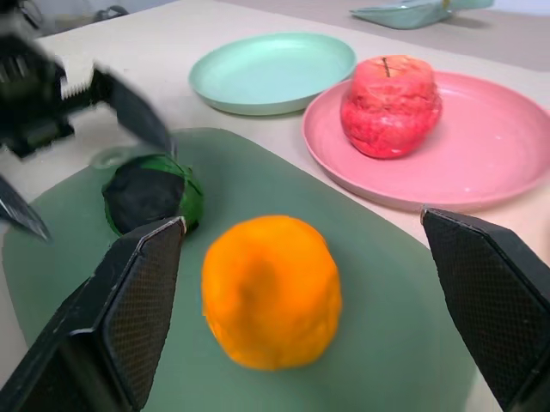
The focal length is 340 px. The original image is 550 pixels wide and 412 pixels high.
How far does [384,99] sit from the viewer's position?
0.25 metres

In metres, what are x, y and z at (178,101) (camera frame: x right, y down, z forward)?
(-0.108, -0.122, 0.398)

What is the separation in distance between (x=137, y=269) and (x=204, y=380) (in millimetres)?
121

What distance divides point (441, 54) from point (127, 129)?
388 mm

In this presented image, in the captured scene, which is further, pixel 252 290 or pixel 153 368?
pixel 252 290

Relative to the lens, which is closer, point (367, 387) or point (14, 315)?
point (367, 387)

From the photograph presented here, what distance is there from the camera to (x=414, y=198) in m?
0.23

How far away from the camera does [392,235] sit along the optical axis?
22.2 cm

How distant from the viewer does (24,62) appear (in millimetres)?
179

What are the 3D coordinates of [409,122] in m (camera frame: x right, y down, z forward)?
(0.103, -0.062, 0.253)

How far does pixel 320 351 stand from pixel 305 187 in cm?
13.7

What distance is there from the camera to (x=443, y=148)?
0.908 ft

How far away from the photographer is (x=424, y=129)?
10.11 inches

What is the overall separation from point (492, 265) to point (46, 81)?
0.746 ft

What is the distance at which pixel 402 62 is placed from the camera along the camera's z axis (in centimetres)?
26.1

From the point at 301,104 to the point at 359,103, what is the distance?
3.46 inches

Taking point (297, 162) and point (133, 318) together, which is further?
point (297, 162)

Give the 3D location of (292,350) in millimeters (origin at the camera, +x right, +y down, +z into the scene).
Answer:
(9, 62, 144)

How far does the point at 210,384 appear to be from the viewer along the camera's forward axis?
16.3 cm

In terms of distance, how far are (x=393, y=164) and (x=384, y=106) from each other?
0.153ft

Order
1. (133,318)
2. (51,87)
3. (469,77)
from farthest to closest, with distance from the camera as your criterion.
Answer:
(469,77), (51,87), (133,318)

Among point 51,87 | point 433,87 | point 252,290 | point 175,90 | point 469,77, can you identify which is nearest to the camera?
point 252,290

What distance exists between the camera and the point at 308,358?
0.15m
